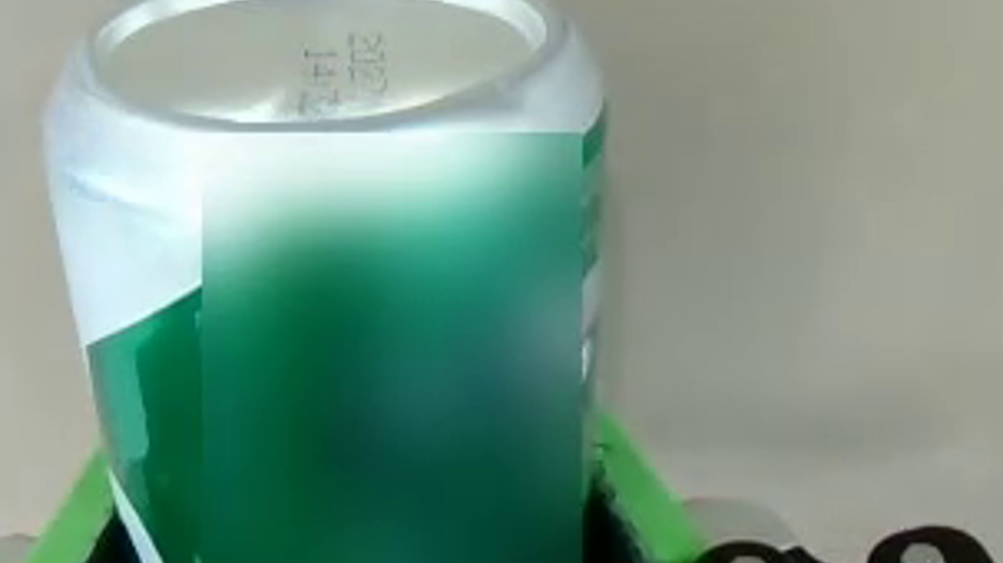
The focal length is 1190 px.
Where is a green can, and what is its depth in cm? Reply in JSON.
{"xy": [329, 170], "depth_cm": 9.3}
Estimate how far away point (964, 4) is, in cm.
13.6
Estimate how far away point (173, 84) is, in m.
0.10
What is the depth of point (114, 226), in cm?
10.0
